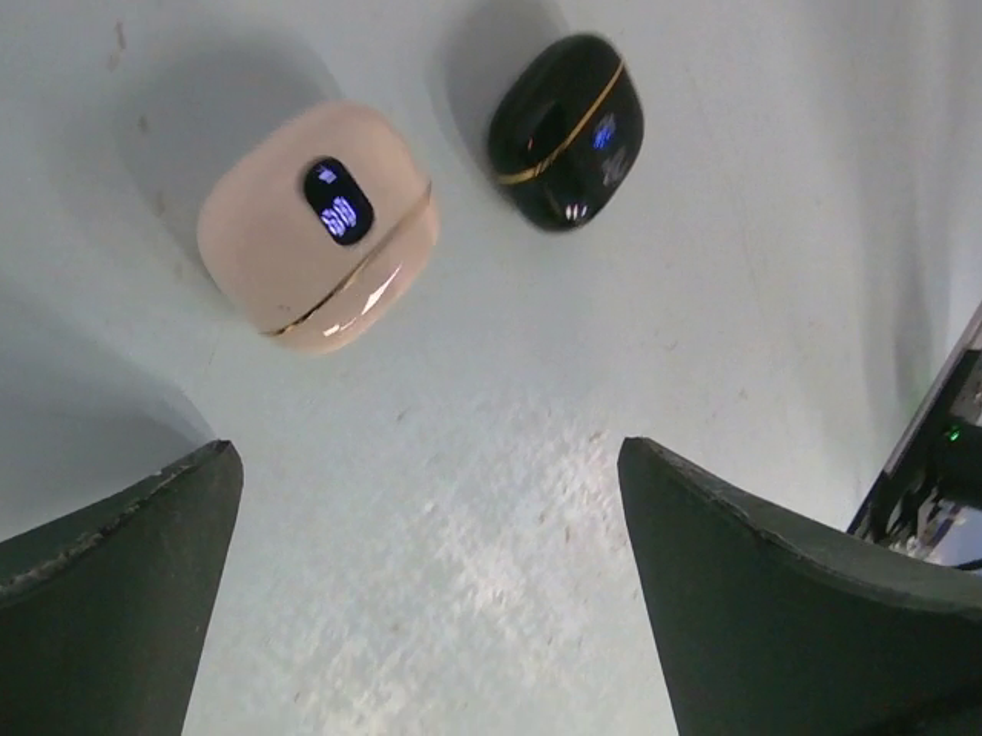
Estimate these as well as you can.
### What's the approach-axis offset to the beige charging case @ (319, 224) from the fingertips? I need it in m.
around 0.029 m

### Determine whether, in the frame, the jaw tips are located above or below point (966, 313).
below

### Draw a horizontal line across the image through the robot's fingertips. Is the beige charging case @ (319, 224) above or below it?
above

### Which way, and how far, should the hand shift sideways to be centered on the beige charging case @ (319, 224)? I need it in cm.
2.2 cm left

